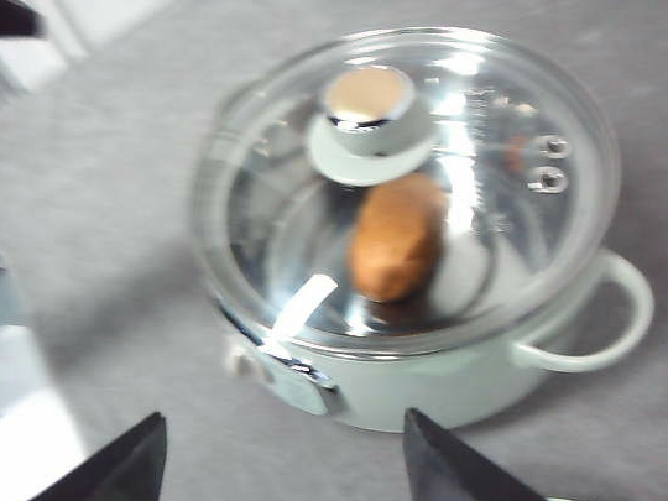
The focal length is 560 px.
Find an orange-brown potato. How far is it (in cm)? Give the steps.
Pixel: (397, 241)
Edge pixels: (357, 226), (440, 248)
Apparent size = sqrt((440 - 357)**2 + (248 - 226)**2) = 86 px
Real size ~ 5.6 cm
Depth = focal length * real size / apparent size = 560 * 5.6 / 86 = 36.5 cm
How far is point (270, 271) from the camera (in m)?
0.420
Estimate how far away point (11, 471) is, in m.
0.448
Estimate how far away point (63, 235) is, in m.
0.568
